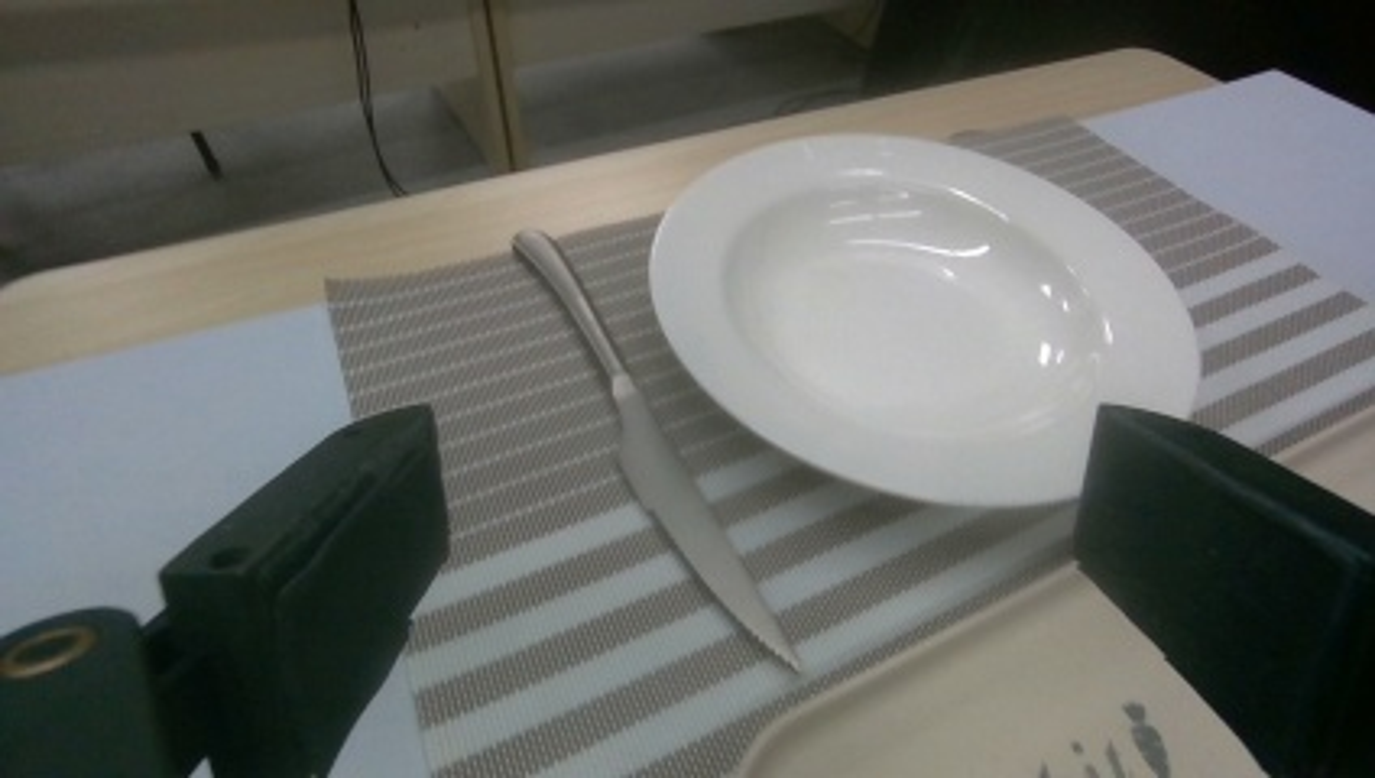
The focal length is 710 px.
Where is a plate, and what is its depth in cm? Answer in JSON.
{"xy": [912, 309], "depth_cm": 31.0}
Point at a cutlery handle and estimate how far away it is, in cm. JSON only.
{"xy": [536, 251], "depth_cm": 32.3}
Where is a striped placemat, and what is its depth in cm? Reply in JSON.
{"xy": [585, 672], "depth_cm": 20.7}
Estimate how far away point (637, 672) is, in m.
0.21
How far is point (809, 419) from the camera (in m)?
0.24
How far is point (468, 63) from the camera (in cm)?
121.4
